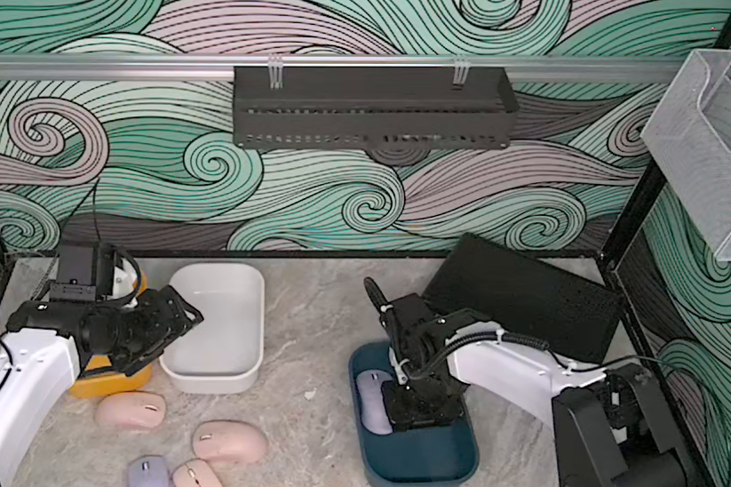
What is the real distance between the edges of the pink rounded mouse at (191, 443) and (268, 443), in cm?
11.6
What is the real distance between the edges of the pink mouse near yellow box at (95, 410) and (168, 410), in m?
0.116
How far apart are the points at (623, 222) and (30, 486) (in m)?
1.129
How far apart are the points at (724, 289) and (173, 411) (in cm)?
85.9
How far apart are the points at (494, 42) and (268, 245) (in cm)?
52.8
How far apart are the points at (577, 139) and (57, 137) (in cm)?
88.0
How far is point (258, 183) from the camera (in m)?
1.169
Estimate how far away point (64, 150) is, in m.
1.112
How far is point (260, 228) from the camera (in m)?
1.235
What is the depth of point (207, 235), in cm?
124.7
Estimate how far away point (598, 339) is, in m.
1.042
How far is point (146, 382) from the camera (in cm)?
105.2
